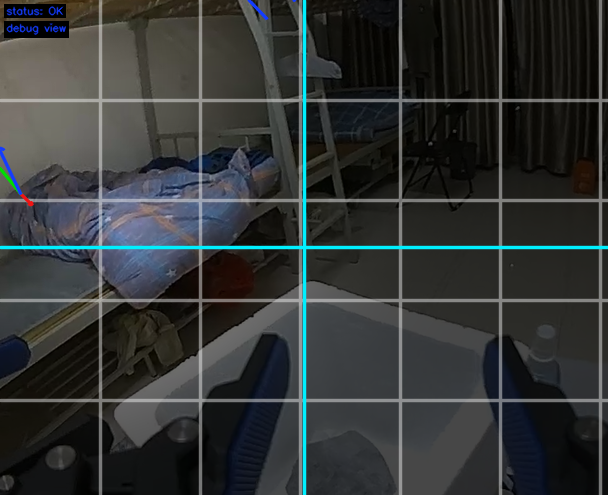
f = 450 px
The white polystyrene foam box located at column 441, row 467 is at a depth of 0.17 meters.
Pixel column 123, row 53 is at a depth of 2.25 meters.
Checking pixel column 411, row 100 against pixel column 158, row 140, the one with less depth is pixel column 158, row 140.
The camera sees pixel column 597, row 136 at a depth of 2.90 meters.
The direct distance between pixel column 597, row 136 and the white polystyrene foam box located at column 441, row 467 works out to 3.68 meters.
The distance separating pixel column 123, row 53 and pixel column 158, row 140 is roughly 0.58 meters.
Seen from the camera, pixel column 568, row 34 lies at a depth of 2.68 meters.
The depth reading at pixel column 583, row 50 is 2.69 meters.
